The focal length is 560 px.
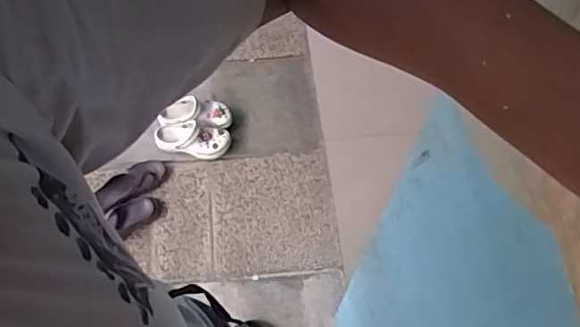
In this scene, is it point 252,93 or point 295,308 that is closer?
point 295,308

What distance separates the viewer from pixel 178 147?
189.0 cm

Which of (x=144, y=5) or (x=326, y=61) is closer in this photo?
(x=144, y=5)

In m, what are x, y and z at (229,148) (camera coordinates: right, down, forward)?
(-0.206, -0.050, 1.920)

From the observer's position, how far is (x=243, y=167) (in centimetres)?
191.0

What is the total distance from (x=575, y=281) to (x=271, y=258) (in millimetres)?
1407

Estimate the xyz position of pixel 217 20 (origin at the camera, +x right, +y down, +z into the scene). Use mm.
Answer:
(-39, -77, 300)

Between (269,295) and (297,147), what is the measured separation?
0.523 metres

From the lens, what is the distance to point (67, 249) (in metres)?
0.256

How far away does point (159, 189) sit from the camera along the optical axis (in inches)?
72.18

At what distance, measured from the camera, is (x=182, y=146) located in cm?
188.8

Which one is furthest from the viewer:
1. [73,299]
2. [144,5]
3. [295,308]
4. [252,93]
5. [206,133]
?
[252,93]

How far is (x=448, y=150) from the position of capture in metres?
0.636

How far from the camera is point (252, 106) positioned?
2051 millimetres

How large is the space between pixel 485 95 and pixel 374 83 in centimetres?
189.3

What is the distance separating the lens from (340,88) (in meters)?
2.169

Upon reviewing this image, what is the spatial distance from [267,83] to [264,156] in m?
0.329

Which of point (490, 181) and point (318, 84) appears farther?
point (318, 84)

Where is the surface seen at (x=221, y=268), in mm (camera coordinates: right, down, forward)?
(-214, 328, 1759)

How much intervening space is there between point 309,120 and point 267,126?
0.507 feet

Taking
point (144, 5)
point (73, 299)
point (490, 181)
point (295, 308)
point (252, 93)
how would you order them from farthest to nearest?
1. point (252, 93)
2. point (295, 308)
3. point (490, 181)
4. point (144, 5)
5. point (73, 299)

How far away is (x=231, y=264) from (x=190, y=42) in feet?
4.969

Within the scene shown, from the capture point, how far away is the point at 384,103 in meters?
2.067
